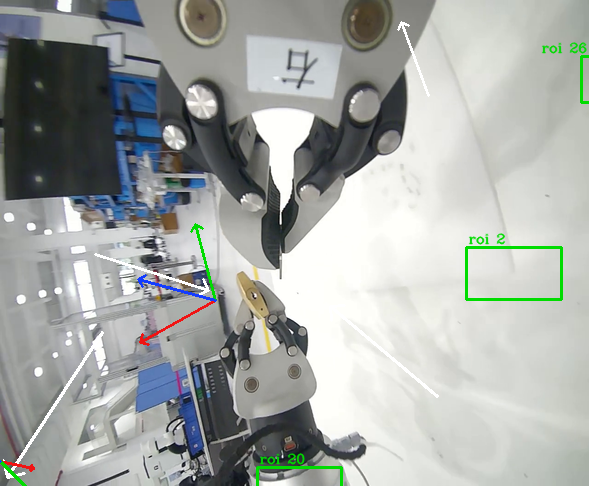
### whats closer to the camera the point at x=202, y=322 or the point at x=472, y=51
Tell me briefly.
Going with the point at x=472, y=51.

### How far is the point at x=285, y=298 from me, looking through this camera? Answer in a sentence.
It's roughly 0.519 m from the lens.

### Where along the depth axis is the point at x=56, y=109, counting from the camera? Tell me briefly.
About 1.478 m from the camera.

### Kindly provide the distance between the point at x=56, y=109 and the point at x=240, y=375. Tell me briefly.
Around 2.384 m, point to point.

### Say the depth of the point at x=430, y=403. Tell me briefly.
Somewhere near 0.267 m.

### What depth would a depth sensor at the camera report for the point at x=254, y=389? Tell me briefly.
Approximately 0.203 m.

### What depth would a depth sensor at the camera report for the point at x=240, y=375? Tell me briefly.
0.208 m.

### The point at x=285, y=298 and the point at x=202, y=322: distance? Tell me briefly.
approx 2.980 m

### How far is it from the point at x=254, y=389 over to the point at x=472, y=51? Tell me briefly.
Estimated: 0.384 m.

